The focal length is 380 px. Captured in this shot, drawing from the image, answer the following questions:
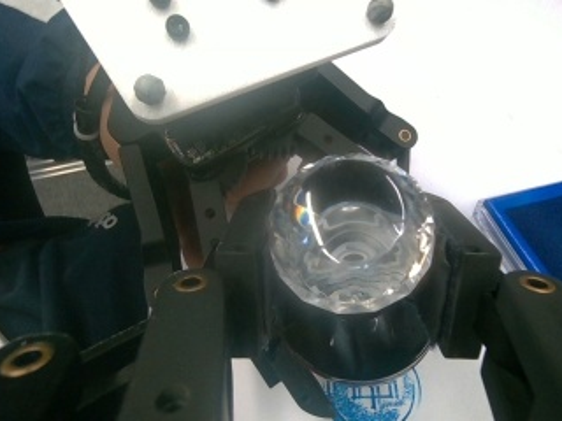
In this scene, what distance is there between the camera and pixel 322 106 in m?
0.14

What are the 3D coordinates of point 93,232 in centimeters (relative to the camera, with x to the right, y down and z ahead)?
(-13.8, 1.6, 29.5)

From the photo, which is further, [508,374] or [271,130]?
[271,130]

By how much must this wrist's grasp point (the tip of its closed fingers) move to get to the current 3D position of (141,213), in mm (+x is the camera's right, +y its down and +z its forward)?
(-62, -6, 15)

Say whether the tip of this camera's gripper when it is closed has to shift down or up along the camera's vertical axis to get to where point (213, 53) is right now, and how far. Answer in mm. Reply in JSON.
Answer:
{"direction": "up", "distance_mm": 40}

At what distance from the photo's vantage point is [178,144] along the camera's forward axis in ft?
0.41

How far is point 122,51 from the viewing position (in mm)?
82

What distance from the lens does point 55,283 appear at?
0.26 meters

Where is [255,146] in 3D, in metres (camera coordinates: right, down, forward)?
(-0.009, -0.022, 0.135)

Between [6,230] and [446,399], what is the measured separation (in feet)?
1.02

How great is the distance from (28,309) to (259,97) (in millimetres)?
220

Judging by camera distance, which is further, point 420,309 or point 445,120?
point 445,120

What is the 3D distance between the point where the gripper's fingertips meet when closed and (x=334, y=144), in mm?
38

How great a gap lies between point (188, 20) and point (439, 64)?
29.4cm

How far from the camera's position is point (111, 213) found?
306mm

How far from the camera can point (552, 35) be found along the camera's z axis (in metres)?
0.33

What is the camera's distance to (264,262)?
0.265 ft

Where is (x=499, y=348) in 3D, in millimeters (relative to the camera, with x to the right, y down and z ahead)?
(40, 25, 67)

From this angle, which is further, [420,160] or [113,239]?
[113,239]

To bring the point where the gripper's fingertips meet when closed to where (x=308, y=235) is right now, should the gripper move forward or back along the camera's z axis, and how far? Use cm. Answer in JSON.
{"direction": "back", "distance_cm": 2.8}

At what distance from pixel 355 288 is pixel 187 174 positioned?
0.08m

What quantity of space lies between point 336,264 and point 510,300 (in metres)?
0.03

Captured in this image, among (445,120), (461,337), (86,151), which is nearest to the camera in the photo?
(461,337)

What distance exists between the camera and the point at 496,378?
2.61 inches

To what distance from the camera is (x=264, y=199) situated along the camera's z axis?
10.4cm

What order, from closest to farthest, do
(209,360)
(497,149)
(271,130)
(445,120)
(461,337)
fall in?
(209,360)
(461,337)
(271,130)
(497,149)
(445,120)

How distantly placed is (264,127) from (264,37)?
4.4cm
